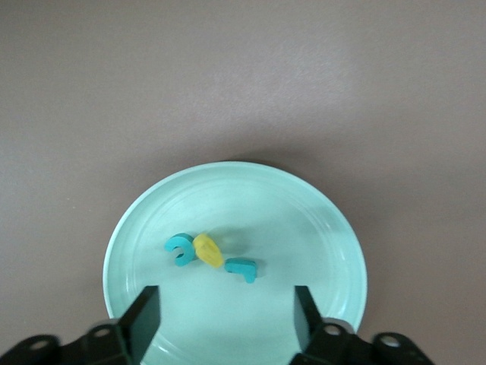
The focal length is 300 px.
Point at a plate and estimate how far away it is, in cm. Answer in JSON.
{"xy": [263, 216], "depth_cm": 22.7}
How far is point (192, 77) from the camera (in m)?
0.216
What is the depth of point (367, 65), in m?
0.211
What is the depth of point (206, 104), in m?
0.219
